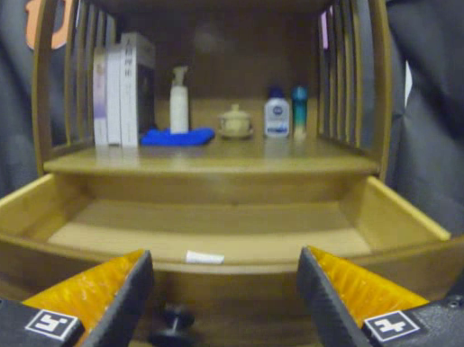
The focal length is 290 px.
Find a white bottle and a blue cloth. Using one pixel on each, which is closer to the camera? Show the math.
White bottle: at (177, 100), depth ≈ 67.3 cm
Blue cloth: at (158, 137), depth ≈ 59.0 cm
Compare the depths: 59.0 < 67.3
Closer to the camera: blue cloth
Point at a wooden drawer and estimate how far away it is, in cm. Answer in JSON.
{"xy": [82, 217], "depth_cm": 44.8}
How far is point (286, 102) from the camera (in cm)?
70.7
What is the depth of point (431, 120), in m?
0.817
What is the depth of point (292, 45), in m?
0.685
